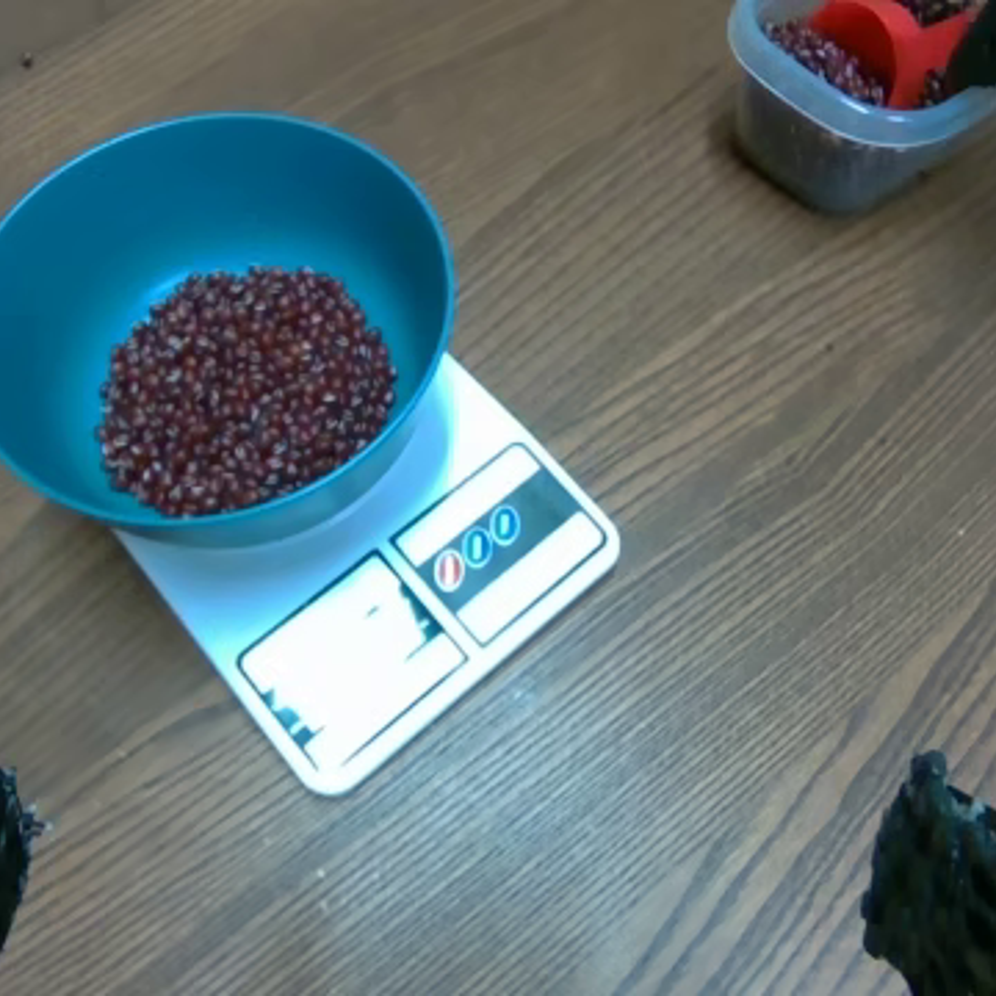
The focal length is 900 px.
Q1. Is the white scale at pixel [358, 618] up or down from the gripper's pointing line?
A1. For pointing at the white scale at pixel [358, 618], the required vertical shift in the gripper frame is down.

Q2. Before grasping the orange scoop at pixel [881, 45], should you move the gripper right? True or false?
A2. True.

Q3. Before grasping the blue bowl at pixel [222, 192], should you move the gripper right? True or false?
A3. False.

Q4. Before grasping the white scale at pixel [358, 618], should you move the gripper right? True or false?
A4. False.

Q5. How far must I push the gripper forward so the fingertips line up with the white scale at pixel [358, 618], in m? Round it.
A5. Depth-wise, along the approach, the white scale at pixel [358, 618] lies in front of the fingers by 0.21 meters.

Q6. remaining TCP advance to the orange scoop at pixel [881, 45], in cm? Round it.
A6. Measured along the approach axis, the fingertips are short of the orange scoop at pixel [881, 45] by 37 centimeters.

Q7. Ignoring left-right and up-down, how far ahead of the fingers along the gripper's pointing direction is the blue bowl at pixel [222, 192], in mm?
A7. Only counting the approach direction, the blue bowl at pixel [222, 192] is forward of the fingertip plane by 304 millimeters.

